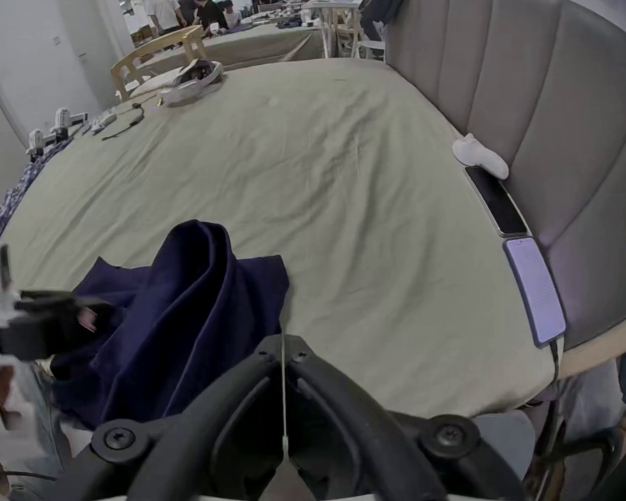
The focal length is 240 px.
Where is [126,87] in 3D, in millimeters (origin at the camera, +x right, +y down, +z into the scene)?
(-1298, -1155, 1054)

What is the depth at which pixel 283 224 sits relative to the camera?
32.1 cm

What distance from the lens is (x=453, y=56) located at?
0.368 meters

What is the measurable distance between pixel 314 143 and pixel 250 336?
35.6cm

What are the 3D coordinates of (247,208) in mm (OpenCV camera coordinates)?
(-97, -62, 339)

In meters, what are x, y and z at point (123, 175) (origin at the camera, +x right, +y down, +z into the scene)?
(-0.433, -0.169, 0.410)

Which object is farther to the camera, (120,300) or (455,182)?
(455,182)

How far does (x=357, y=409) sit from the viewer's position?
60 mm

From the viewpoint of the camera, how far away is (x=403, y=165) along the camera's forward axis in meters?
0.381

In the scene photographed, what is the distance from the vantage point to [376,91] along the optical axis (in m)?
0.567

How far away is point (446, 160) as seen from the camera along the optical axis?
39.3cm

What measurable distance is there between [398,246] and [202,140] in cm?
45.4

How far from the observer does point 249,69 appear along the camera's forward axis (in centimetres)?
76.6

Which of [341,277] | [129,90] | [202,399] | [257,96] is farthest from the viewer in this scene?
[129,90]

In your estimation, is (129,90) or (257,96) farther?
(129,90)

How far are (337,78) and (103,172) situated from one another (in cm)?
75.2

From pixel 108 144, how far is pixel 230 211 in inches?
24.78

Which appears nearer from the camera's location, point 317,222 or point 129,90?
point 317,222

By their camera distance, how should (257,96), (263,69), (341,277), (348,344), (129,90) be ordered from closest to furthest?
(348,344), (341,277), (257,96), (263,69), (129,90)

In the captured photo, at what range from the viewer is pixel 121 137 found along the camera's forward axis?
530mm

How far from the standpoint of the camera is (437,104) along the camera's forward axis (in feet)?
1.694

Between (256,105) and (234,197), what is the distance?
34.5 cm

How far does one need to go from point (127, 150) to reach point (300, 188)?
524 mm
